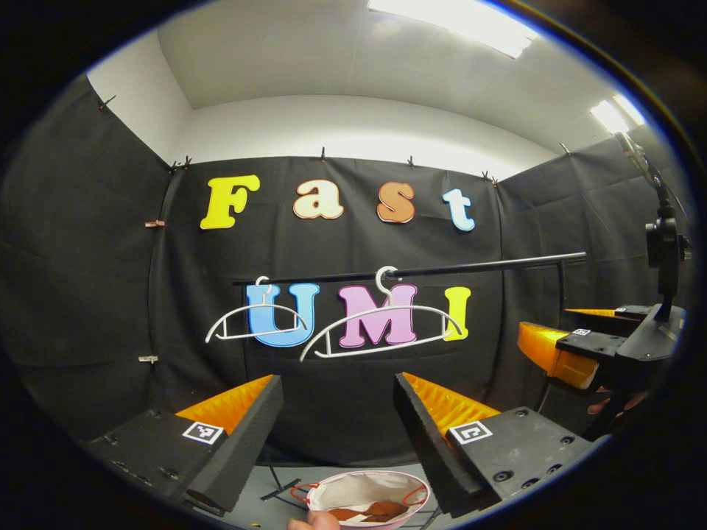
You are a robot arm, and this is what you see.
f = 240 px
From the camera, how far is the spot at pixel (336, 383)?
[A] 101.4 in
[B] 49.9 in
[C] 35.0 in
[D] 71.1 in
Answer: [C]
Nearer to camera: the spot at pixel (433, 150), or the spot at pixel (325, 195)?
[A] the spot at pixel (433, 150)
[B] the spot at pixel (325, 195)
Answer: [B]
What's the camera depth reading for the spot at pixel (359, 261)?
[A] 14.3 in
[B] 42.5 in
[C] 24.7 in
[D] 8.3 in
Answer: [B]
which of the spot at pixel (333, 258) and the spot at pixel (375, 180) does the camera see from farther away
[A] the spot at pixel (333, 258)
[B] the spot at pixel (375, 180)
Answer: [B]
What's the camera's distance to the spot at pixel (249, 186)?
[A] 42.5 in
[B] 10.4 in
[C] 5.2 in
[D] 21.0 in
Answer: [A]
